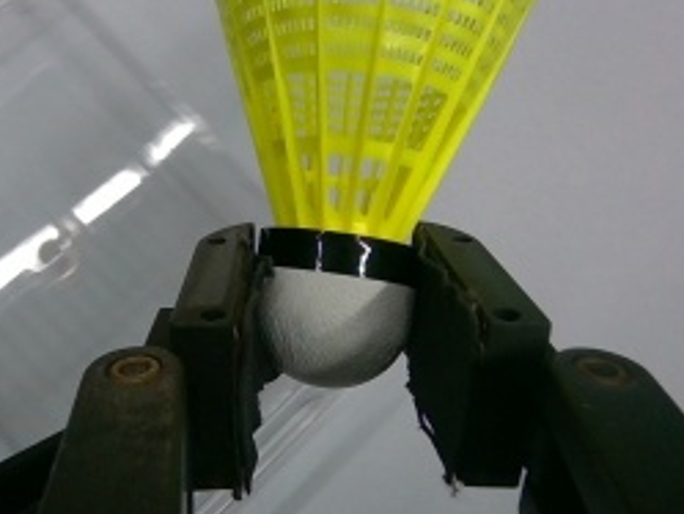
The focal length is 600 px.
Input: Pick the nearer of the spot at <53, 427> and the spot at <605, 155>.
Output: spot at <53, 427>
